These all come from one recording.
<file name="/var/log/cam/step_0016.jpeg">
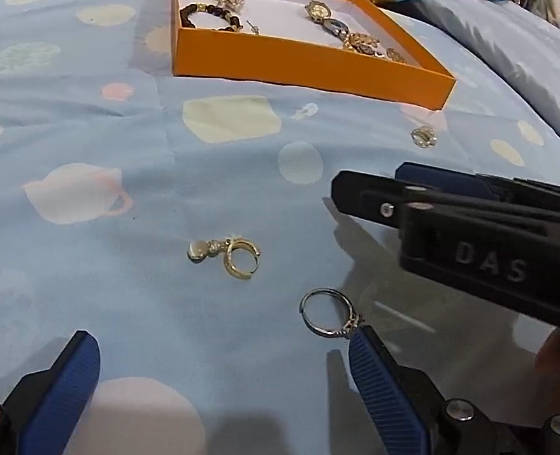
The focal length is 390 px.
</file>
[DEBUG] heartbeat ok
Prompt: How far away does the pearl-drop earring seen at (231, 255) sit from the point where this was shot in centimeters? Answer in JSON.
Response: {"estimate_cm": 15.0}

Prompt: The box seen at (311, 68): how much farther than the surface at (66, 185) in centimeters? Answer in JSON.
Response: {"estimate_cm": 8.6}

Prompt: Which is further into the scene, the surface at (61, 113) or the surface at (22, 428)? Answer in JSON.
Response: {"estimate": "surface at (61, 113)"}

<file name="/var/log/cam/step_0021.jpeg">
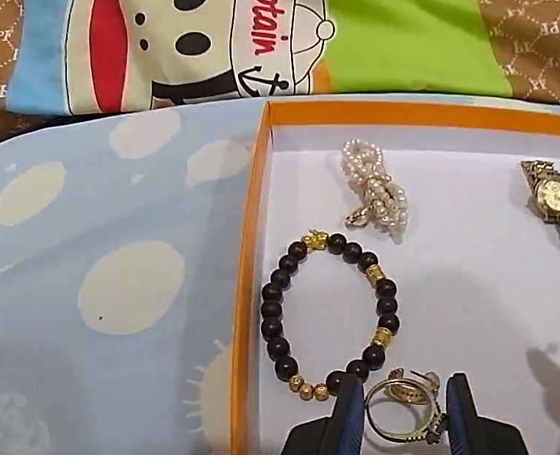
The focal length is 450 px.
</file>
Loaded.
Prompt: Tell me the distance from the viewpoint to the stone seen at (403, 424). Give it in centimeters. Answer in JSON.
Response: {"estimate_cm": 13.5}

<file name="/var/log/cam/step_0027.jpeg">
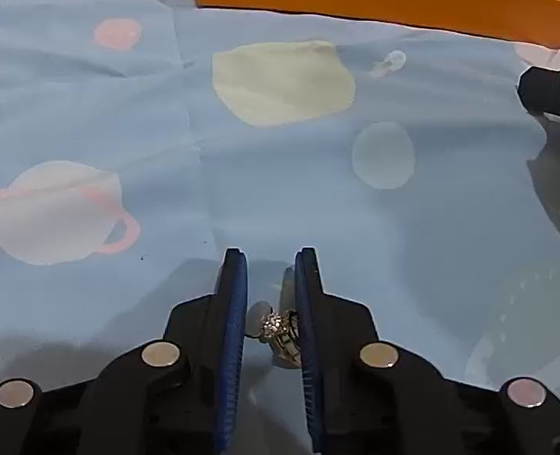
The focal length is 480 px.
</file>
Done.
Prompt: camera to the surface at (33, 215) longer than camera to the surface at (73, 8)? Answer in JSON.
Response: {"estimate": false}

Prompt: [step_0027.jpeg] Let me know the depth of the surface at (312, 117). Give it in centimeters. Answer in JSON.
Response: {"estimate_cm": 16.5}

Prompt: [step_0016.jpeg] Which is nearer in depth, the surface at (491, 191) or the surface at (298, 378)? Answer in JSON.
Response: {"estimate": "surface at (298, 378)"}

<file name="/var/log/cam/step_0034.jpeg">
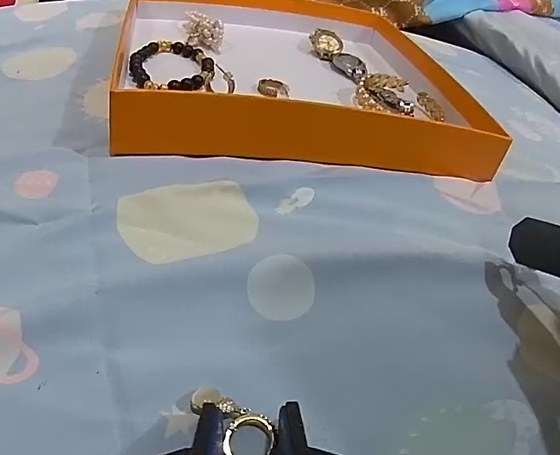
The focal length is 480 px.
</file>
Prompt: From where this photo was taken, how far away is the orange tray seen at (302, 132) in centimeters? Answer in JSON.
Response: {"estimate_cm": 21.2}

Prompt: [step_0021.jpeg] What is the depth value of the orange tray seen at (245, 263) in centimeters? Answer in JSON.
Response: {"estimate_cm": 16.1}

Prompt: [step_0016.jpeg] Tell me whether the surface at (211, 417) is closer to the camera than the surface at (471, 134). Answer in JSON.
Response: {"estimate": true}

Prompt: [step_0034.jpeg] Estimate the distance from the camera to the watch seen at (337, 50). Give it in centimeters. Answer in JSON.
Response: {"estimate_cm": 34.0}

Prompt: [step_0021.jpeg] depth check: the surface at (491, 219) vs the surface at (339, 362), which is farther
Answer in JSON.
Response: {"estimate": "surface at (491, 219)"}

